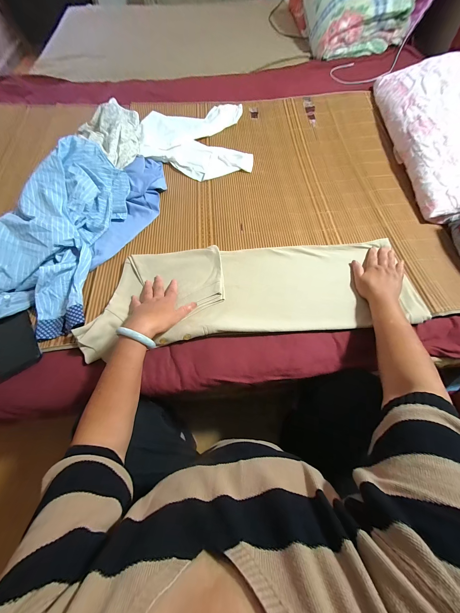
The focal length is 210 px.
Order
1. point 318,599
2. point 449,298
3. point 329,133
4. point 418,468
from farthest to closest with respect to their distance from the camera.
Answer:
point 329,133
point 449,298
point 418,468
point 318,599

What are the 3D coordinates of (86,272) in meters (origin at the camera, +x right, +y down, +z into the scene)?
(-0.345, -0.082, 0.510)

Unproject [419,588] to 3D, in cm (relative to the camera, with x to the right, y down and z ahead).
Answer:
(12.6, 18.7, 14.1)

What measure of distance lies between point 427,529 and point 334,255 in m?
0.517

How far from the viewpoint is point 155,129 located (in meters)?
0.765

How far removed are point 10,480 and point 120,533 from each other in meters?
0.943

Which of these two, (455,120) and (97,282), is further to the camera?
(455,120)

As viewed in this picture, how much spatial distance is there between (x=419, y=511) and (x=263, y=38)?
174.7 centimetres

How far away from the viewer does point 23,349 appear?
0.452 metres

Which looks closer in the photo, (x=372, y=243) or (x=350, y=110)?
(x=372, y=243)

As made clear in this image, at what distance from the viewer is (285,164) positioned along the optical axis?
74.0 centimetres

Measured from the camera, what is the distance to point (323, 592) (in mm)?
155

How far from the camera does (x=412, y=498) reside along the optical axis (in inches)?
7.73

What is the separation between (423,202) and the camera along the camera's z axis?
0.613 meters

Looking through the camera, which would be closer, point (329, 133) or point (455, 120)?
point (455, 120)

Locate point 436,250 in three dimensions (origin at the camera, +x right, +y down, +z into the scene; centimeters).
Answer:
(54.3, -14.8, 55.7)

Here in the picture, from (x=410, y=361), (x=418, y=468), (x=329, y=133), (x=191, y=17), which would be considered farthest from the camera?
(x=191, y=17)

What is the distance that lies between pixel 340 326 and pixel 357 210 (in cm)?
40.2

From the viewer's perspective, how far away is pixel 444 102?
65.5 cm

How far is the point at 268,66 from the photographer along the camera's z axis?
3.280 ft

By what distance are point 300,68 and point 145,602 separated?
1605 mm

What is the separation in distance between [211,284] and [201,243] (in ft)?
0.470

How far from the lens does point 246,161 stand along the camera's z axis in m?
0.707
